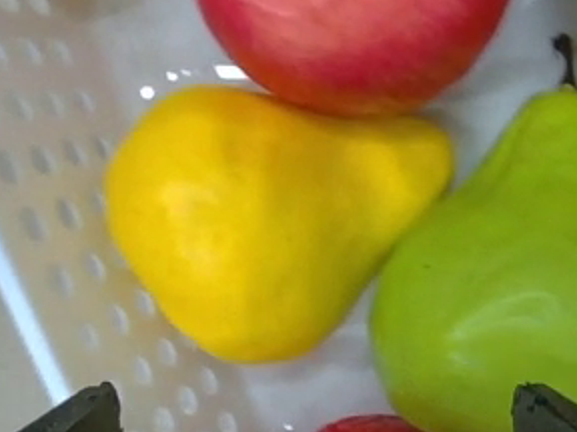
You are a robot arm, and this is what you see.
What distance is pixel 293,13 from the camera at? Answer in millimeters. It's roughly 189 mm from the lens.
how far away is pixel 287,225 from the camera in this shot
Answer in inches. I'd estimate 8.0 in.
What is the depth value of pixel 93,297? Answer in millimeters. 220 mm.
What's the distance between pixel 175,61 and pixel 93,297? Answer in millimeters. Somewhere around 83 mm.
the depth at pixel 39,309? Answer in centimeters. Maybe 20.0 cm.
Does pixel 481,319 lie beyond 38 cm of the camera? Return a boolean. false
